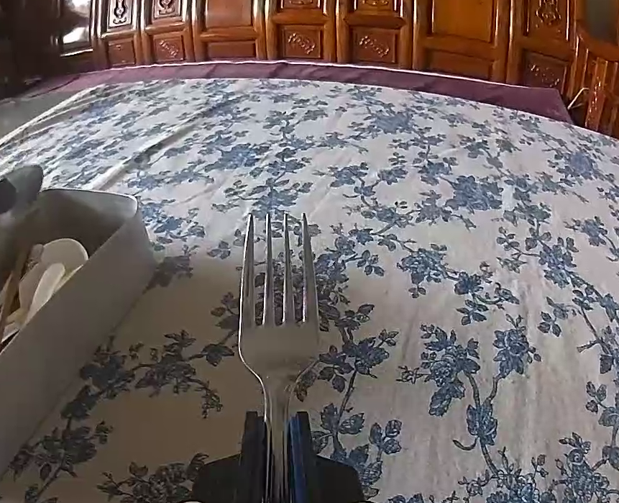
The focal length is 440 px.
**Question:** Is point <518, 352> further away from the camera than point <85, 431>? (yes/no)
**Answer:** yes

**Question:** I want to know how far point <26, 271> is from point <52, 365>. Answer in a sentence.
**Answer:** That's roughly 9.4 centimeters.

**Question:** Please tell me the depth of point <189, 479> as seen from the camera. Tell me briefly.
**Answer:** 17.9 centimeters from the camera.

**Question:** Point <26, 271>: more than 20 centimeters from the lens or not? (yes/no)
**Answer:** yes

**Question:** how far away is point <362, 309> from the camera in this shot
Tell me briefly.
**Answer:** Depth: 26.5 centimeters.

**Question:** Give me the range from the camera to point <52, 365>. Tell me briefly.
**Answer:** About 20.5 centimeters from the camera.

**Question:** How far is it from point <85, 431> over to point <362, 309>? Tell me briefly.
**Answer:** 17.4 centimeters or so.

